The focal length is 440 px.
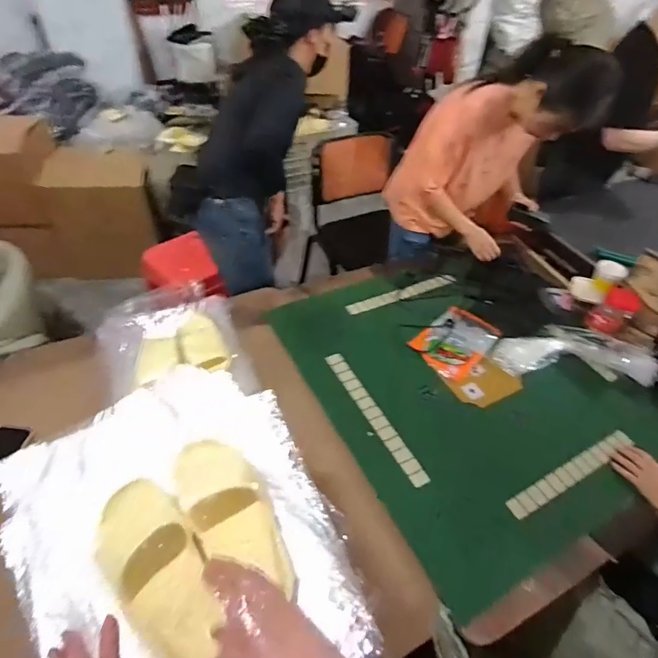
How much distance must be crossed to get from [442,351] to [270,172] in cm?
77.1

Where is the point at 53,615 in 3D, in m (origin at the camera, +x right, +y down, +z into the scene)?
(-0.324, 0.337, 0.530)

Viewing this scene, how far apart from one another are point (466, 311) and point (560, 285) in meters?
0.418

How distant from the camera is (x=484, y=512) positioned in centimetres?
119.0

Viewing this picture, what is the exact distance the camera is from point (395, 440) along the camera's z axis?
1.021 m

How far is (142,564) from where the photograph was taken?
523 mm

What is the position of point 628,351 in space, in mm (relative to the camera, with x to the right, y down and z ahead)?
(867, 65, 1236)

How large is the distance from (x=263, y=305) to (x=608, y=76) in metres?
1.122

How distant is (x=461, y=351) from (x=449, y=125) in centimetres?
66.9

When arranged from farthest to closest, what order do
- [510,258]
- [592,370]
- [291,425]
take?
1. [510,258]
2. [592,370]
3. [291,425]

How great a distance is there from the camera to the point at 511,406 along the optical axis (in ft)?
3.976

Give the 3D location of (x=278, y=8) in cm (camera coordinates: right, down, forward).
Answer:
(-16.4, -104.3, 139.6)

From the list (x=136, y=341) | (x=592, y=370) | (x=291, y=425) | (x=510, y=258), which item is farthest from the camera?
(x=510, y=258)

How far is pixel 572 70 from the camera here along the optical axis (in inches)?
44.56

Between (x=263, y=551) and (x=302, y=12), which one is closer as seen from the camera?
(x=263, y=551)

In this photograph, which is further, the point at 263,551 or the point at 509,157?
the point at 509,157

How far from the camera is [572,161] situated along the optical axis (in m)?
2.005

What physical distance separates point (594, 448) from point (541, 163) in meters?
1.597

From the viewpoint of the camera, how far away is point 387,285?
1.454 m

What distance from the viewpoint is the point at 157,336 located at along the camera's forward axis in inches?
44.82

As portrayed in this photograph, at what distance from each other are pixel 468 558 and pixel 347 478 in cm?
54.0

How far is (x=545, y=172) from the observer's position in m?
2.123

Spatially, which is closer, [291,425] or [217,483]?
[217,483]
